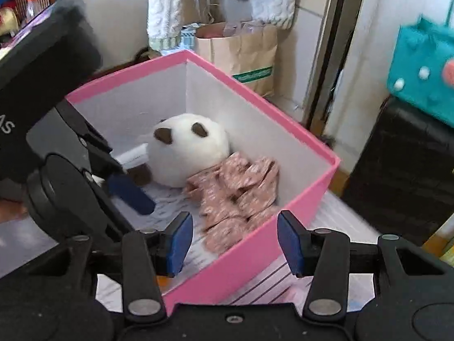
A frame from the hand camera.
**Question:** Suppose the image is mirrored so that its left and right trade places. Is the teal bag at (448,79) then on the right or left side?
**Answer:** Left.

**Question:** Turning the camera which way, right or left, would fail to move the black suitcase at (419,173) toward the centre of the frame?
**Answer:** Left.

